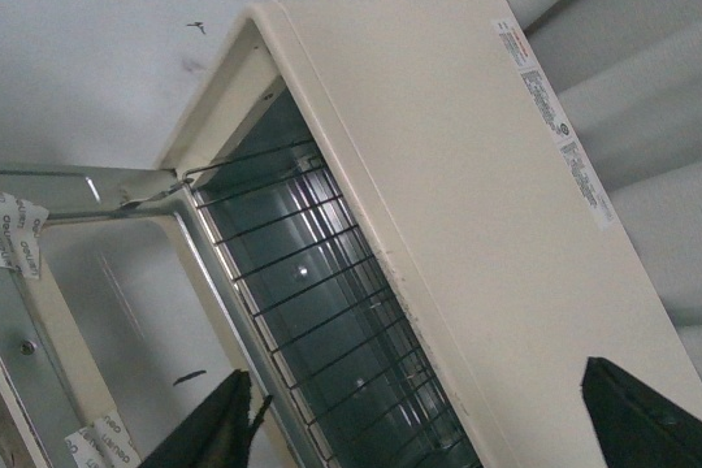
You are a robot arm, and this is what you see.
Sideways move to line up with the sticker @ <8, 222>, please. left: 0.143 metres
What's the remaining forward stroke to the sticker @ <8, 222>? about 0.104 metres
